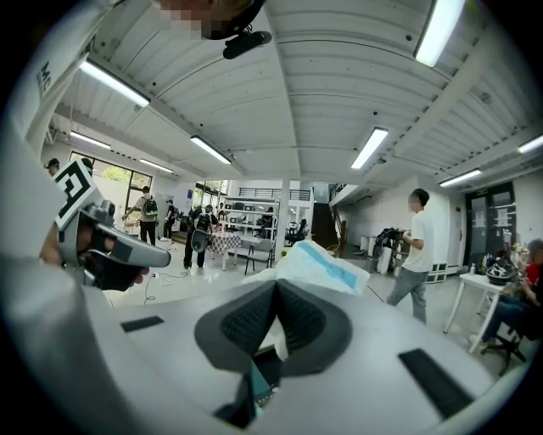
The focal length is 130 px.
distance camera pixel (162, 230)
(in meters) About 4.18 m from the camera.
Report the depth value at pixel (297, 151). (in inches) Estimated at 99 in.
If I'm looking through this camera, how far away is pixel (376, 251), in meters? It's roughly 2.99 m from the lens.
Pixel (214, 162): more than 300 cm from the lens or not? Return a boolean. True
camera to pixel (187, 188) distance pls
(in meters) Close to 5.17 m.
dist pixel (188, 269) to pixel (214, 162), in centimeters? 310 cm
